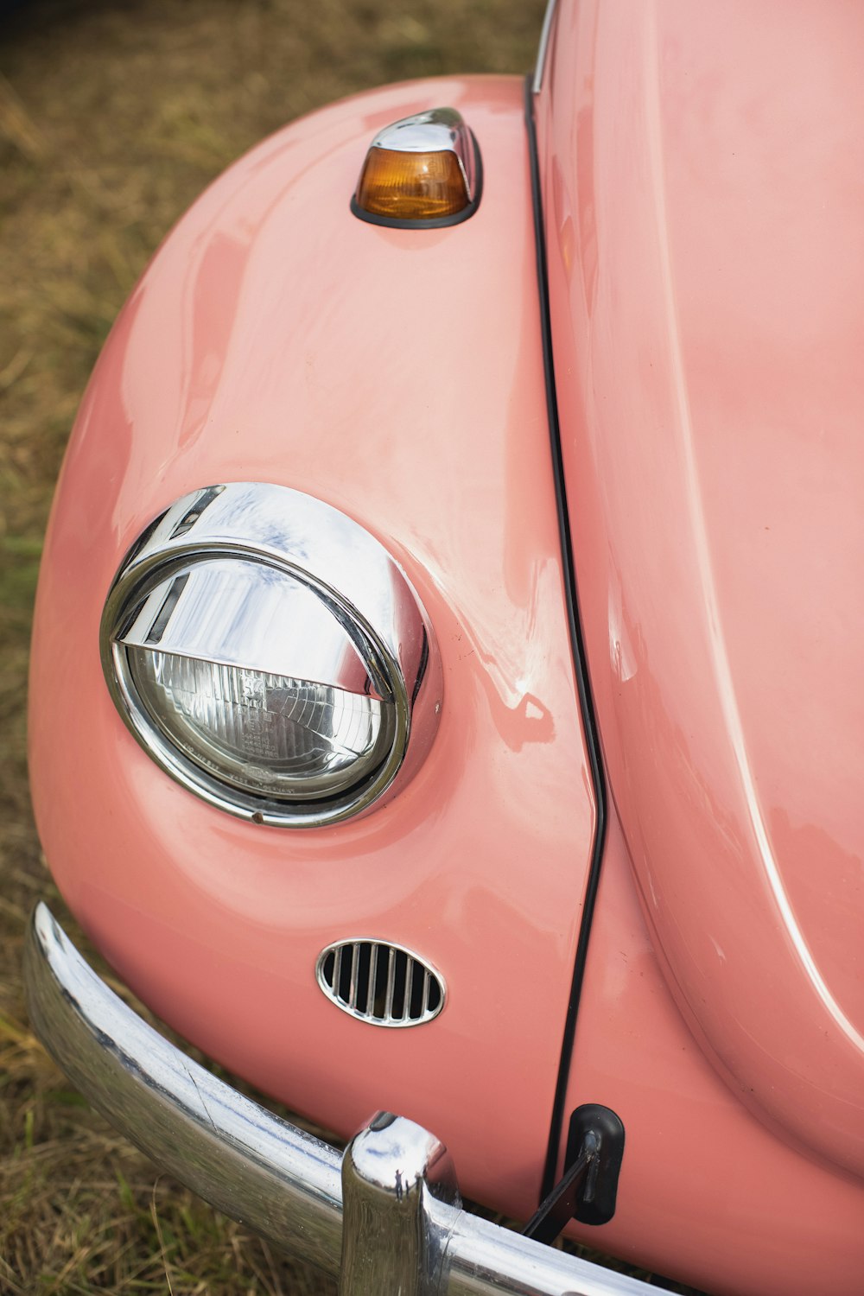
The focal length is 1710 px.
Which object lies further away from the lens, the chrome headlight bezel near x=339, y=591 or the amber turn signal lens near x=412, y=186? The amber turn signal lens is the more distant one.
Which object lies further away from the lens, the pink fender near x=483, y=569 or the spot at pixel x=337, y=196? The spot at pixel x=337, y=196 is the more distant one.
